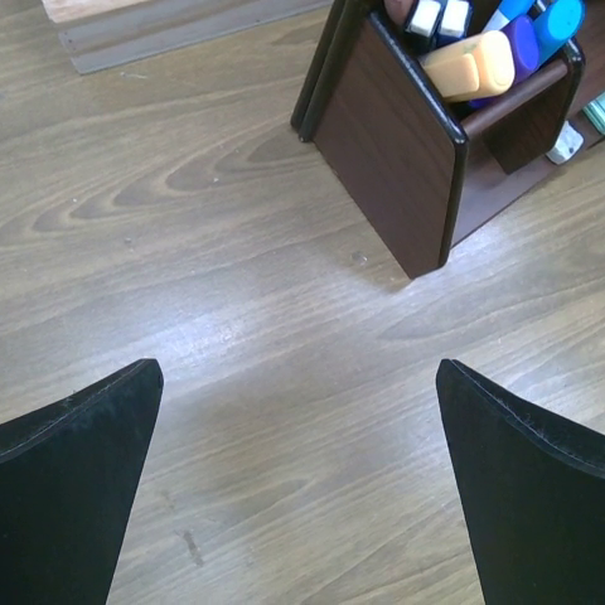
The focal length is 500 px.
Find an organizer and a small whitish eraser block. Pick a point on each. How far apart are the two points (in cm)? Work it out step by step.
Organizer: at (429, 169), depth ~ 24.3 cm
Small whitish eraser block: at (569, 144), depth ~ 31.1 cm
Difference across the image ~ 11.1 cm
Depth difference = 31.1 - 24.3 = 6.8 cm
Straight-line distance = sqrt(difference across the image**2 + depth difference**2) = sqrt(11.1**2 + 6.8**2) = 13.0 cm
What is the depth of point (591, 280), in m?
0.367
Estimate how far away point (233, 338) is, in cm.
32.0
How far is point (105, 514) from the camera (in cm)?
11.2
